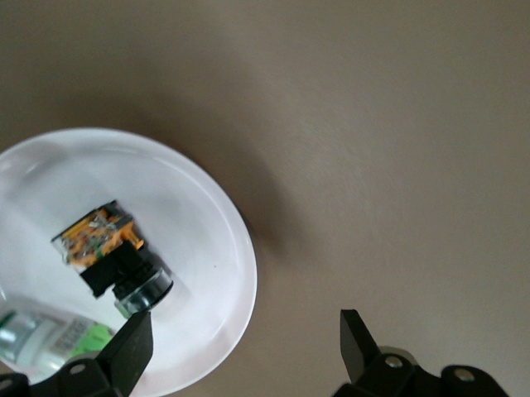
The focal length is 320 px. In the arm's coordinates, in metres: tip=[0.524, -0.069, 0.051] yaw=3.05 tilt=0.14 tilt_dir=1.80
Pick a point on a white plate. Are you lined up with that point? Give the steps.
White plate: pixel (58, 175)
Where the gripper would land: (246, 276)
Error right in the image ≈ -0.115 m
Error up in the image ≈ 0.066 m
Image right, in the arm's axes = (cos(yaw), sin(yaw)) = (cos(3.05), sin(3.05)) = (-0.996, 0.091)
Image up, in the arm's axes = (-sin(yaw), cos(yaw)) = (-0.091, -0.996)
Move = error right × image right + error up × image up = -0.115 × (-0.996, 0.091) + 0.066 × (-0.091, -0.996) = (0.109, -0.076) m
New position = tip + move = (0.524, -0.069) + (0.109, -0.076) = (0.633, -0.145) m
Distance to move = √(0.109² + (-0.076)²) = 0.133 m
Lined up (within 0.02 m)? 0.133 ≥ 0.02, so no
